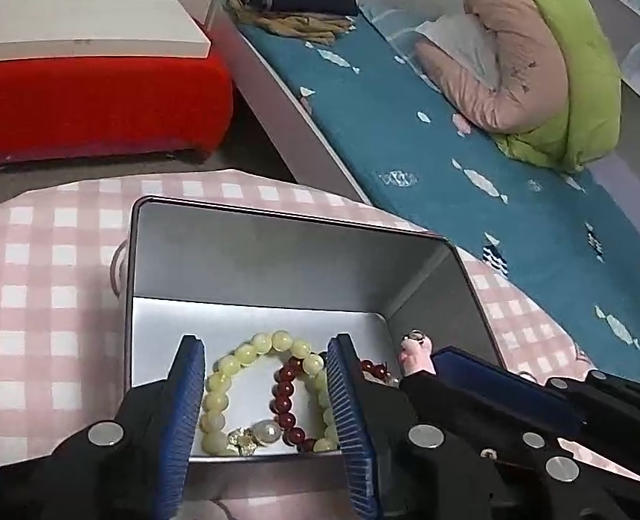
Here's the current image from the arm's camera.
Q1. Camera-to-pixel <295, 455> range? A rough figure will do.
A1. 12 cm.

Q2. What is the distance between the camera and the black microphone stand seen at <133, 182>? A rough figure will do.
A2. I can't find the black microphone stand in this picture.

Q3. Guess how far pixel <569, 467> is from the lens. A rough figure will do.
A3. 7 cm.

